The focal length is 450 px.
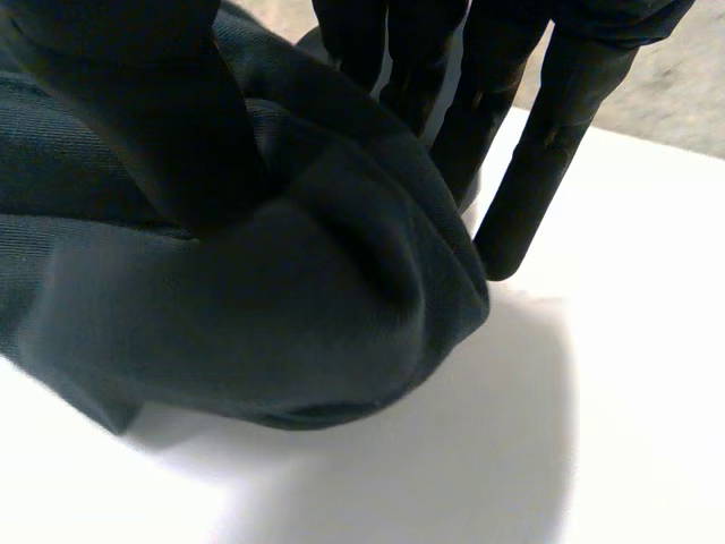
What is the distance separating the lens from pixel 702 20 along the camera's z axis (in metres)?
0.494

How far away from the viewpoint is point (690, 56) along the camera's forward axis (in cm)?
51.0

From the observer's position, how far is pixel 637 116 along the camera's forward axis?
55.8 cm
